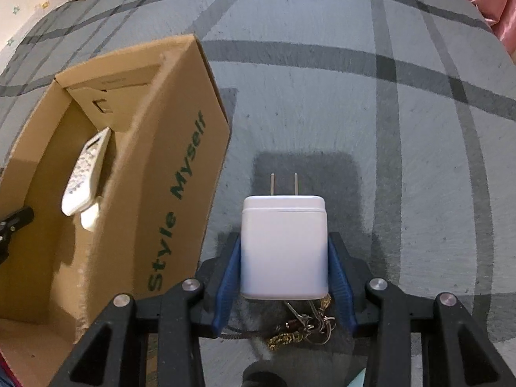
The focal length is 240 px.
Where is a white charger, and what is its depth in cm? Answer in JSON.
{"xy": [283, 229], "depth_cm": 10.8}
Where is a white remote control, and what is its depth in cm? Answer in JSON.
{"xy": [78, 195], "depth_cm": 16.4}
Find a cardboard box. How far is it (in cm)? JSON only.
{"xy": [155, 93], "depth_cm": 11.3}
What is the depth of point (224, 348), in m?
0.153
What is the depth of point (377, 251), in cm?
18.3
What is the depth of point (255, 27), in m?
0.333
